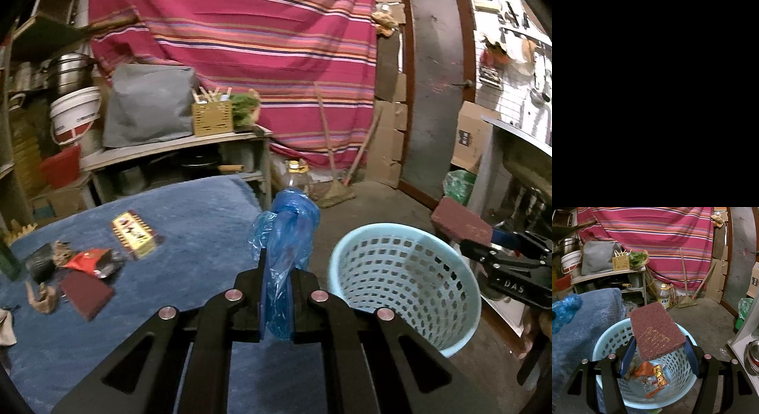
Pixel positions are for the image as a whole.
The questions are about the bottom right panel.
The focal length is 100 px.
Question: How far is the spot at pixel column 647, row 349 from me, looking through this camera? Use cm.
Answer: 10.6

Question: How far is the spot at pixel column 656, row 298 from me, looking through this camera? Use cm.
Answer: 119.3

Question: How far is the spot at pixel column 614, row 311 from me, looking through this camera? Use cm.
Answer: 40.0

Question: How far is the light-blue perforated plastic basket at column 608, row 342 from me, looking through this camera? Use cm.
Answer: 23.5

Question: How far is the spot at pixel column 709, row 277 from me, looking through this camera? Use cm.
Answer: 132.1

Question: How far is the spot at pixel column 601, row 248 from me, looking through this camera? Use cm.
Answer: 67.0

